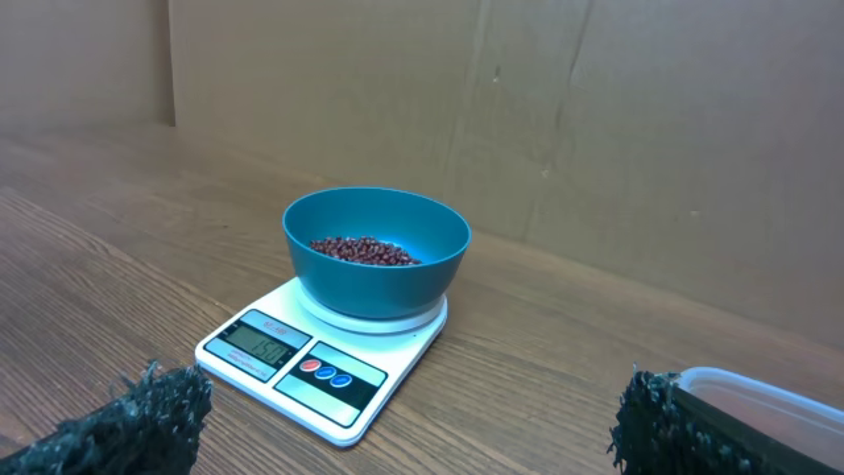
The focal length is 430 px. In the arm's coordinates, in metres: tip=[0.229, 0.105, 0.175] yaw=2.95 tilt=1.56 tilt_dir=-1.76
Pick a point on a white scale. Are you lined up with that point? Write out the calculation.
White scale: pixel (321, 362)
Where the gripper would land if lowered vertically: below the image
Gap right in the image ≈ -0.055 m
Gap up in the image ≈ 0.189 m
Image right, in the arm's axes = (cos(yaw), sin(yaw)) = (cos(2.95), sin(2.95)) = (-0.982, 0.190)
Image up, in the arm's axes = (-sin(yaw), cos(yaw)) = (-0.190, -0.982)
Move = gap right · image right + gap up · image up = -0.055 · (-0.982, 0.190) + 0.189 · (-0.190, -0.982) = (0.018, -0.196) m
Goal = tip + move = (0.229, 0.105) + (0.018, -0.196) = (0.247, -0.091) m
Length of the move = √(0.018² + (-0.196)²) = 0.197 m
Lined up (within 0.02 m)? 0.197 ≥ 0.02, so no
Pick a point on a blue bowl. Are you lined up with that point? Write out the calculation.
Blue bowl: pixel (364, 290)
Where the gripper would land if lowered vertically: below the image
Gap right in the image ≈ -0.028 m
Gap up in the image ≈ 0.206 m
Image right, in the arm's axes = (cos(yaw), sin(yaw)) = (cos(2.95), sin(2.95)) = (-0.982, 0.190)
Image up, in the arm's axes = (-sin(yaw), cos(yaw)) = (-0.190, -0.982)
Move = gap right · image right + gap up · image up = -0.028 · (-0.982, 0.190) + 0.206 · (-0.190, -0.982) = (-0.012, -0.208) m
Goal = tip + move = (0.229, 0.105) + (-0.012, -0.208) = (0.217, -0.103) m
Length of the move = √((-0.012)² + (-0.208)²) = 0.208 m
Lined up (within 0.02 m)? 0.208 ≥ 0.02, so no
